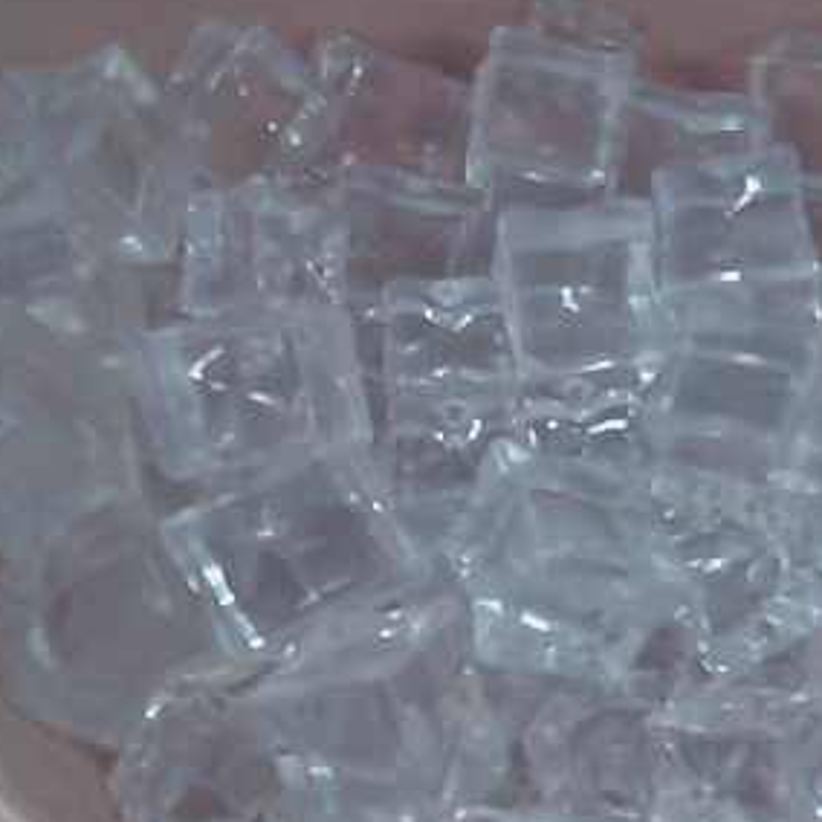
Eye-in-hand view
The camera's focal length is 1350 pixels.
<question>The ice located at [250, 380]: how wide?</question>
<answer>30 millimetres, roughly.</answer>
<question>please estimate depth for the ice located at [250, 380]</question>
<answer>Its depth is about 184 millimetres.</answer>
